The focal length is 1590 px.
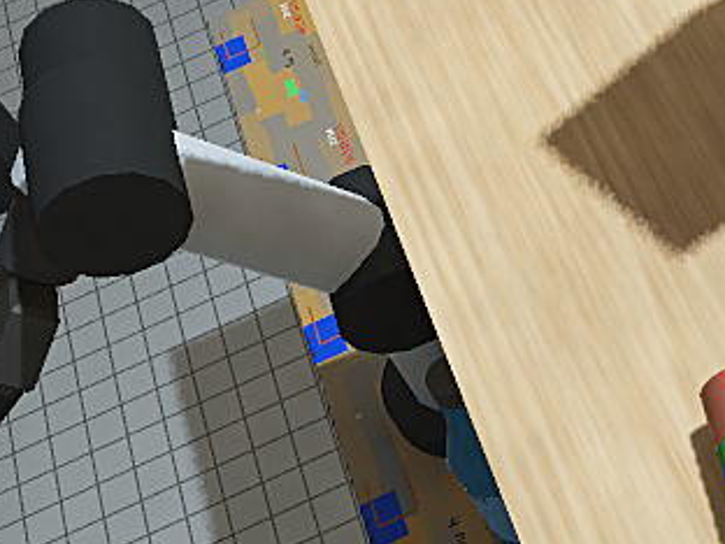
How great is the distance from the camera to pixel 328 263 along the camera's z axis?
3.488ft

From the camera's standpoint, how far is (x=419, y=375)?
1192 millimetres

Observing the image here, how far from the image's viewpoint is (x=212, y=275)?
2.523 meters

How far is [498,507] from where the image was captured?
1100mm

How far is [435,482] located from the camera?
4.078 ft

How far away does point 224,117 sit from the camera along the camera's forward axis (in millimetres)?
2706
